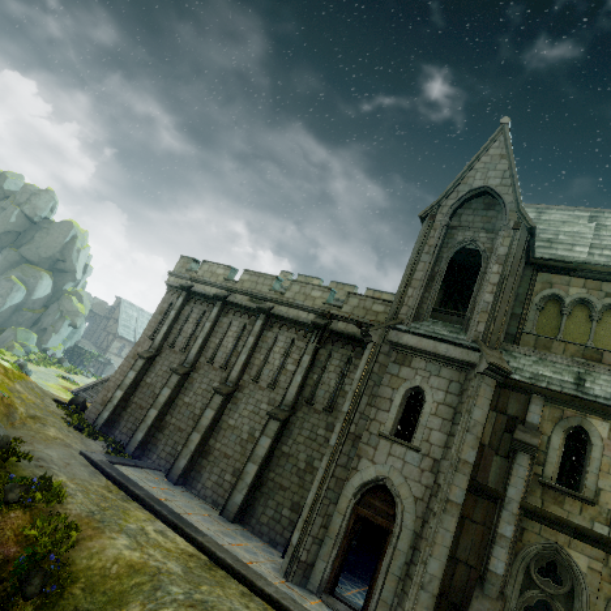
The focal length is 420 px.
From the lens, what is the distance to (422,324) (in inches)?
623

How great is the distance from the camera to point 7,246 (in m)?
60.4

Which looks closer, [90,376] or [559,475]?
[559,475]

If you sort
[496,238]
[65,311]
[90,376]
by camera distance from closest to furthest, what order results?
[496,238], [90,376], [65,311]

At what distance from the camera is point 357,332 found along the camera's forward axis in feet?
61.7

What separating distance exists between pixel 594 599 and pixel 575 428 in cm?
433

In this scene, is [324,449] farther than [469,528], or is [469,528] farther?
[324,449]

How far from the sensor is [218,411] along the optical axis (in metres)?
20.0

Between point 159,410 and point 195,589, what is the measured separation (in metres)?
11.7

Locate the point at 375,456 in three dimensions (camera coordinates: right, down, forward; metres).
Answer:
(2.38, 5.05, 14.23)

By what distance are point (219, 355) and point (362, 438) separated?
10000mm

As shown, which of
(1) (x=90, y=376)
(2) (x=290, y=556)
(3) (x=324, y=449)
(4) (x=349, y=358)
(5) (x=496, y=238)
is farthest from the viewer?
(1) (x=90, y=376)

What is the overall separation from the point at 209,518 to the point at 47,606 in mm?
7077

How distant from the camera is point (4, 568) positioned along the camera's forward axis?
1007 centimetres

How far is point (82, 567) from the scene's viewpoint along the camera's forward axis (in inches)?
417

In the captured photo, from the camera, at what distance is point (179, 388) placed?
22.0m

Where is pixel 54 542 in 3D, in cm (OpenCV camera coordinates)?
(-608, 574, 1072)

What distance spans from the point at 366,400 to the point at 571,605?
769 centimetres

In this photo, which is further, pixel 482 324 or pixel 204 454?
pixel 204 454

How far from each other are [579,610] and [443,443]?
16.7 feet

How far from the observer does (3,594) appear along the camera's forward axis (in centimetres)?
966

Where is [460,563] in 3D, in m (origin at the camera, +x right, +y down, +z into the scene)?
(4.64, 7.67, 12.69)

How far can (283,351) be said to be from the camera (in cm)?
2040
